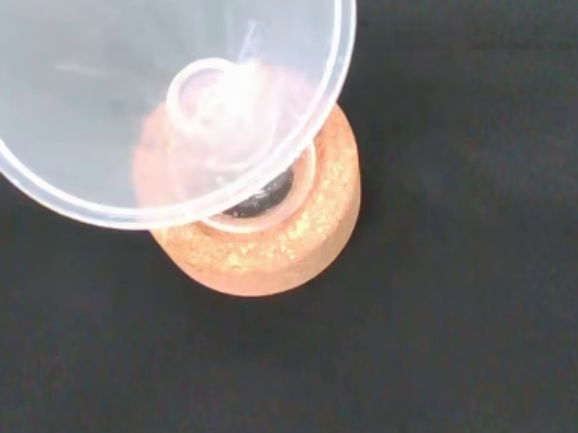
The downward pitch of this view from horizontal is 71 deg.
